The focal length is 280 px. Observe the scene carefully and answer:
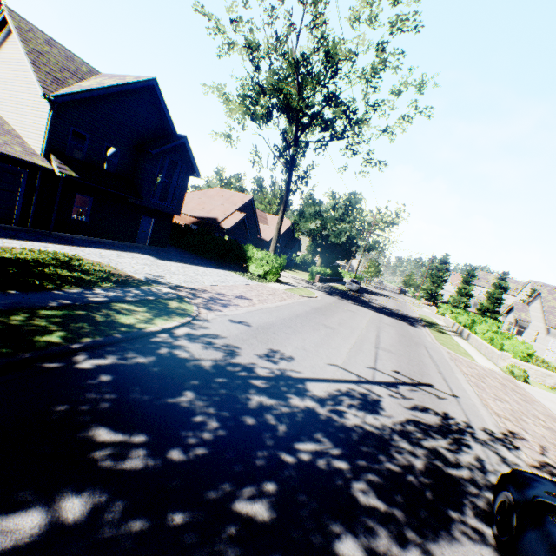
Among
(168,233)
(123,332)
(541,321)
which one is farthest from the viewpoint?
(541,321)

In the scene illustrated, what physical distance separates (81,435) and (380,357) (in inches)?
407

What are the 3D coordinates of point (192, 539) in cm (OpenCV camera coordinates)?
(-89, 271, 288)

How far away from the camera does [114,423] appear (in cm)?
404

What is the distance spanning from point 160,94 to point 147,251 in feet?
35.7

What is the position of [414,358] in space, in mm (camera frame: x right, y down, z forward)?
(6379, 3747, 12961)

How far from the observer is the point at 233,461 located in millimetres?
4012

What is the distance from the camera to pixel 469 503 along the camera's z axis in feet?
15.3

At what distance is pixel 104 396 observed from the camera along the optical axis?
452cm

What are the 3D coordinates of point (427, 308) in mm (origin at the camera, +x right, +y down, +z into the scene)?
(28553, 5876, 52969)

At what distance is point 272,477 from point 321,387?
340 cm

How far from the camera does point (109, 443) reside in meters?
3.69

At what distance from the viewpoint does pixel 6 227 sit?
1398 cm

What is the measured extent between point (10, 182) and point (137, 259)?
22.8 ft

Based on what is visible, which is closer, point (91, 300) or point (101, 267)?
point (91, 300)

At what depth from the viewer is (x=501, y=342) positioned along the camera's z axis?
1903 centimetres

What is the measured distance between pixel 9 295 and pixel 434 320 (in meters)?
37.4

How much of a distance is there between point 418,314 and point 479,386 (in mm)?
25135

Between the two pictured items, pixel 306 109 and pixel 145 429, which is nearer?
pixel 145 429

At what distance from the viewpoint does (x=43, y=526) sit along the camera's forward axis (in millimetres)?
2607

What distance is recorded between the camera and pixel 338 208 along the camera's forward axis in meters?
44.9

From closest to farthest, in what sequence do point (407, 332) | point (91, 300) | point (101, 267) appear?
point (91, 300)
point (101, 267)
point (407, 332)

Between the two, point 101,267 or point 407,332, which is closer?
point 101,267
